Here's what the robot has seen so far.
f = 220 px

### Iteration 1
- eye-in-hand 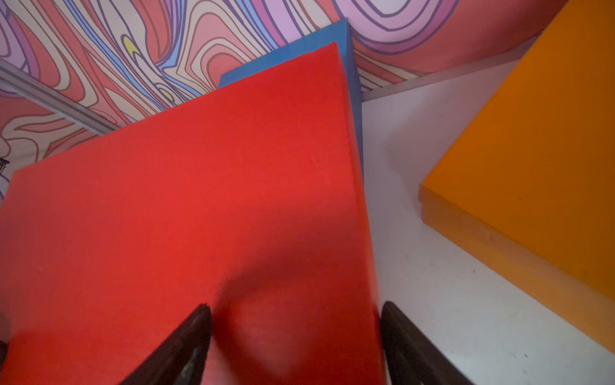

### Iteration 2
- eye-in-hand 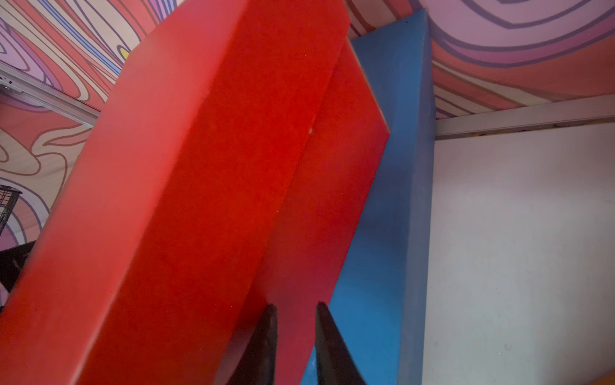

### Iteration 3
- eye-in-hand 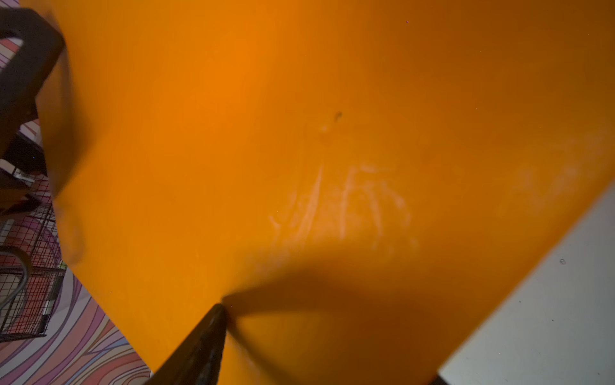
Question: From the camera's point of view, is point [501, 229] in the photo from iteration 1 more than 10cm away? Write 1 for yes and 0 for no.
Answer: 1

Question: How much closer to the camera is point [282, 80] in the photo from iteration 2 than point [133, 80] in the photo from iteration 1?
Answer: 39.0cm.

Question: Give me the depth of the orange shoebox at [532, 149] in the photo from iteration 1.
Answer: 16.8cm.

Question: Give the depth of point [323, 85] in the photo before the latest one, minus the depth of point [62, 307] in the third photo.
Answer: -38.5cm.

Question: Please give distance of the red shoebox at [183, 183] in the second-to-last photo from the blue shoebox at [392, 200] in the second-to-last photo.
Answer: 12.4cm.

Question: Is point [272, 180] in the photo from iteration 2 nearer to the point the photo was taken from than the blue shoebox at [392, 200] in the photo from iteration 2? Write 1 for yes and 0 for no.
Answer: 1

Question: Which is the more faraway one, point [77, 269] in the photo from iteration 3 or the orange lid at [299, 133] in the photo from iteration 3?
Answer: Point [77, 269] in the photo from iteration 3.

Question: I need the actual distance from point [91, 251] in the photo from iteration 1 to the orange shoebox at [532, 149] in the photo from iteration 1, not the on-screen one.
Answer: 33.1cm.

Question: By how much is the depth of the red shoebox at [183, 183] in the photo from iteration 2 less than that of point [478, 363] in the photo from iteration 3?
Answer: 21.8cm.

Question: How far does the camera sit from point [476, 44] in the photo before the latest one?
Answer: 18.8cm.

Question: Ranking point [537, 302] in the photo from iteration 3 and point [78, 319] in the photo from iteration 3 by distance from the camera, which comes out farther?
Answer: Point [78, 319] in the photo from iteration 3.

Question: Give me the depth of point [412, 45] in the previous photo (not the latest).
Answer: 17.2cm.

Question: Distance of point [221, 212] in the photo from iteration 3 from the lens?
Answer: 8.2cm.

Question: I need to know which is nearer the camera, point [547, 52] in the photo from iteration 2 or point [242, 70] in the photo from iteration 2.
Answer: Point [242, 70] in the photo from iteration 2.

